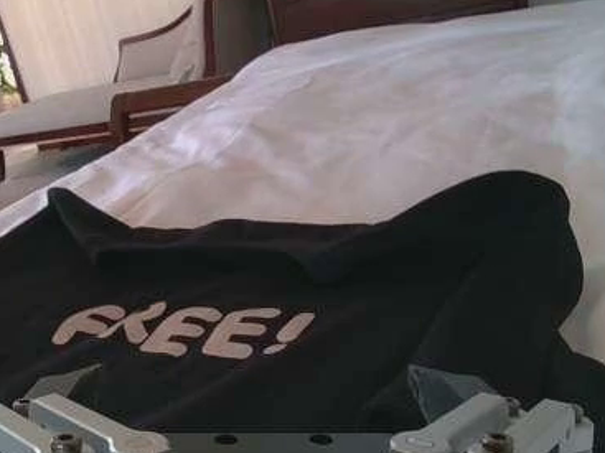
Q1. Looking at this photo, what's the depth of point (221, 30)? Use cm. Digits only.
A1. 307.1

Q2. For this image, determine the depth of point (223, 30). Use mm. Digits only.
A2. 3085

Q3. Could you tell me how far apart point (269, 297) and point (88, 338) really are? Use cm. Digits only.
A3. 12.3

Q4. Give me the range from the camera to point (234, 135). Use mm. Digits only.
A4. 858

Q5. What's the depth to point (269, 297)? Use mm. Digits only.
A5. 432

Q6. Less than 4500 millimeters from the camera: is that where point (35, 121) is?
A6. yes

